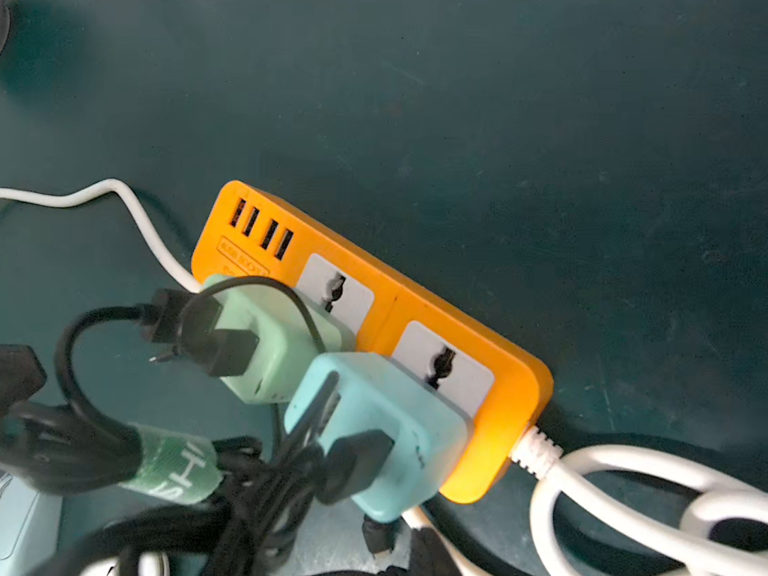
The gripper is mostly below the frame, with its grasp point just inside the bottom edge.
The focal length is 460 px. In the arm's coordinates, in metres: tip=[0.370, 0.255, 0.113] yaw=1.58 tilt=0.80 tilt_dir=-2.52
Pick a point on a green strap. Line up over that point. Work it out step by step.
Green strap: at (174, 463)
Spot straight below the gripper: (395, 517)
Error right in the picture ≈ -0.043 m
Error up in the picture ≈ 0.014 m
Picture right, in the arm's axes = (cos(yaw), sin(yaw)) = (cos(1.58), sin(1.58)) = (-0.009, 1.000)
Picture up, in the arm's axes = (-sin(yaw), cos(yaw)) = (-1.000, -0.009)
Move = error right × picture right + error up × picture up = -0.043 × (-0.009, 1.000) + 0.014 × (-1.000, -0.009) = (-0.014, -0.043) m
Goal = tip + move = (0.370, 0.255) + (-0.014, -0.043) = (0.356, 0.212) m
Length of the move = √((-0.014)² + (-0.043)²) = 0.045 m
Lined up to begin with (within 0.02 m)? 0.045 ≥ 0.02, so no
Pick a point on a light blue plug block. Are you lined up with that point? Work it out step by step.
Light blue plug block: at (424, 423)
Spot straight below the gripper: (395, 517)
Error right in the picture ≈ 0.006 m
Error up in the picture ≈ 0.023 m
Picture right, in the arm's axes = (cos(yaw), sin(yaw)) = (cos(1.58), sin(1.58)) = (-0.009, 1.000)
Picture up, in the arm's axes = (-sin(yaw), cos(yaw)) = (-1.000, -0.009)
Move = error right × picture right + error up × picture up = 0.006 × (-0.009, 1.000) + 0.023 × (-1.000, -0.009) = (-0.023, 0.006) m
Goal = tip + move = (0.370, 0.255) + (-0.023, 0.006) = (0.347, 0.261) m
Length of the move = √((-0.023)² + 0.006²) = 0.024 m
Lined up (within 0.02 m)? 0.024 ≥ 0.02, so no
